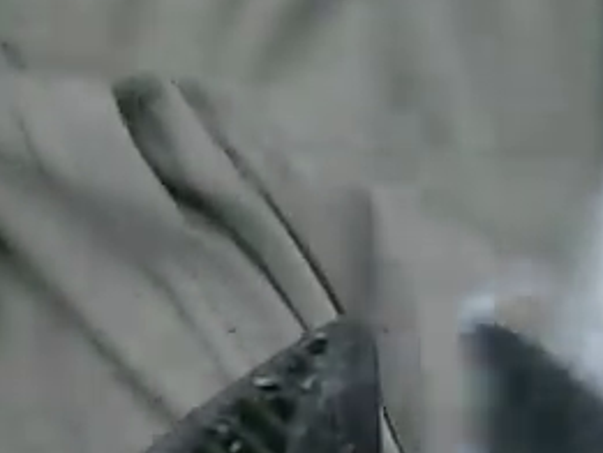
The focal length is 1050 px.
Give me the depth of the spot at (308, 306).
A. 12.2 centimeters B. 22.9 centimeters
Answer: B.
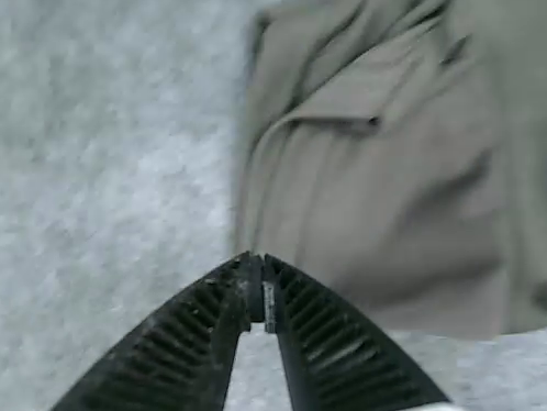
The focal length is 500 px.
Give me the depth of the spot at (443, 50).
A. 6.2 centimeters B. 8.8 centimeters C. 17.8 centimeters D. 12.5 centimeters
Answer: C.
